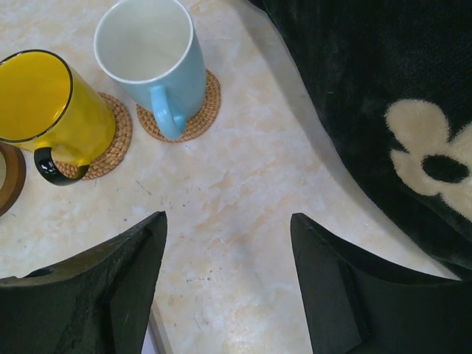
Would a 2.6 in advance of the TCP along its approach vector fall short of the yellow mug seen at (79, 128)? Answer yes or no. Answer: yes
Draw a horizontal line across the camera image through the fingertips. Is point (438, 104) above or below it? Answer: above
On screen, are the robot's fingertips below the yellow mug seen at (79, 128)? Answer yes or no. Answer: yes
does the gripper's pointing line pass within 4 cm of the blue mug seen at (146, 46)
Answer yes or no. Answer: no
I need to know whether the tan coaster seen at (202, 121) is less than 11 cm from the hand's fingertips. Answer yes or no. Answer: no
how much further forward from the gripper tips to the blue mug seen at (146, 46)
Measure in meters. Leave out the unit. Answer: 0.195
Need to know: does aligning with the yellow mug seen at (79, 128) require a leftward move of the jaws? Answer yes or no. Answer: yes
